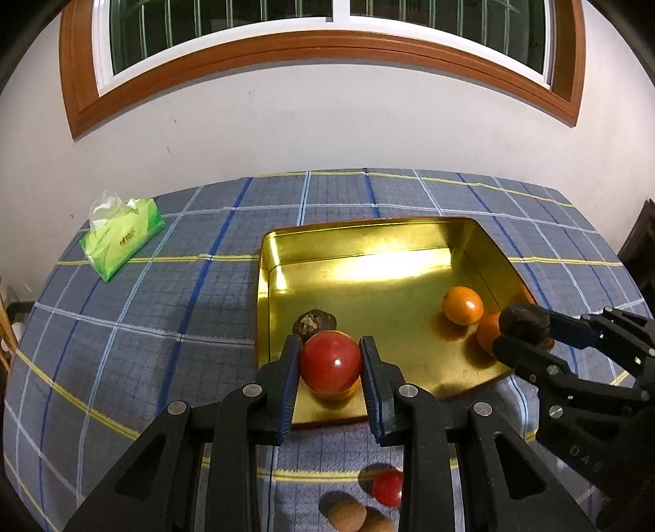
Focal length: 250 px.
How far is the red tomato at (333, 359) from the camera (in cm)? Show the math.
Physical span ≈ 2.8 cm
Opposite edges: (307, 385), (353, 340)
Span in pixels = √((353 - 307)² + (385 - 340)²) = 64 px
Depth = focal length × physical span / span in pixels = 250 × 2.8 / 64 = 10.9 cm
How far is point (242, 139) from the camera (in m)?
0.484
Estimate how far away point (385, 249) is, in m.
0.276
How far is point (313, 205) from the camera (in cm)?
35.5
